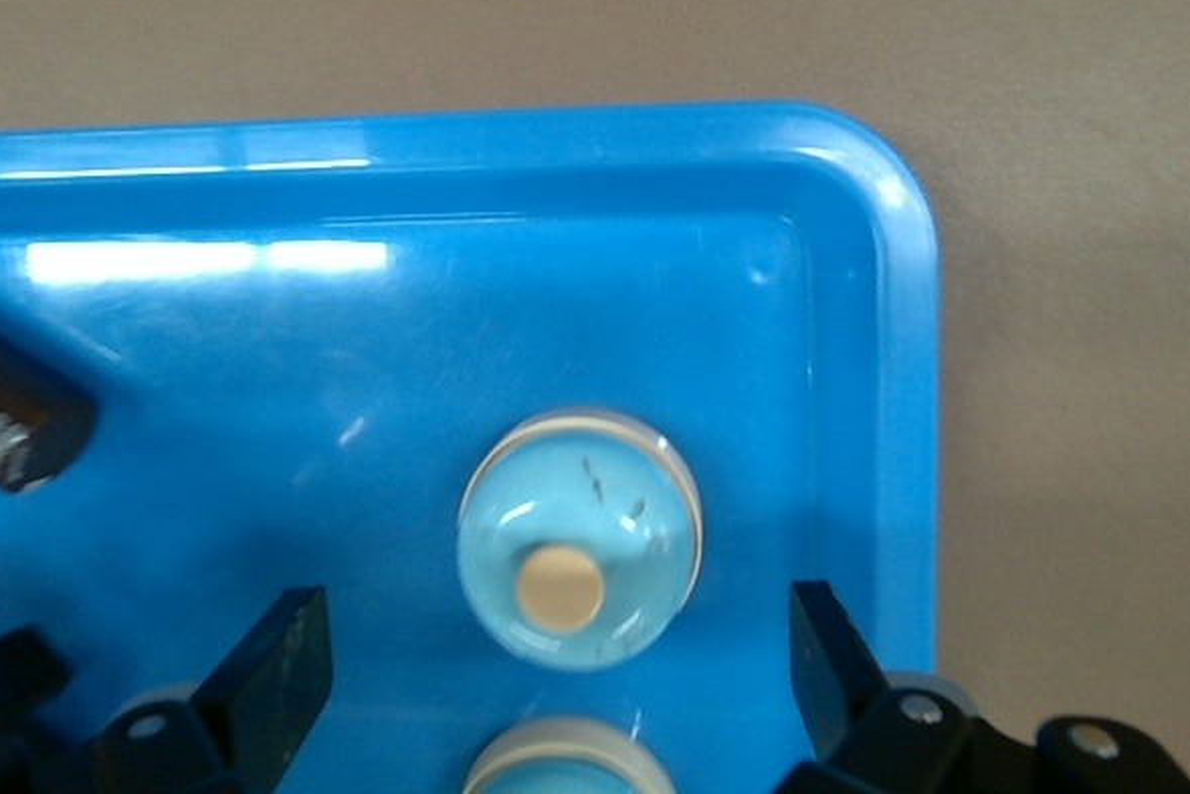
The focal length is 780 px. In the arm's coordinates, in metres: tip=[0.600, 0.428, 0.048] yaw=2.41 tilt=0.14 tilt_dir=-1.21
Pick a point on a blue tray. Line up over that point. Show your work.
Blue tray: pixel (308, 314)
Going straight down, the gripper lands at: (568, 574)
Offset right in the image ~ -0.080 m
Offset up in the image ~ 0.057 m
Image right, in the arm's axes = (cos(yaw), sin(yaw)) = (cos(2.41), sin(2.41)) = (-0.744, 0.668)
Image up, in the arm's axes = (-sin(yaw), cos(yaw)) = (-0.668, -0.744)
Move = offset right * image right + offset up * image up = -0.080 * (-0.744, 0.668) + 0.057 * (-0.668, -0.744) = (0.021, -0.096) m
Goal = tip + move = (0.600, 0.428) + (0.021, -0.096) = (0.621, 0.332) m
Length of the move = sqrt(0.021**2 + (-0.096)**2) = 0.098 m
Lined up to begin with (within 0.02 m)? 0.098 >= 0.02, so no
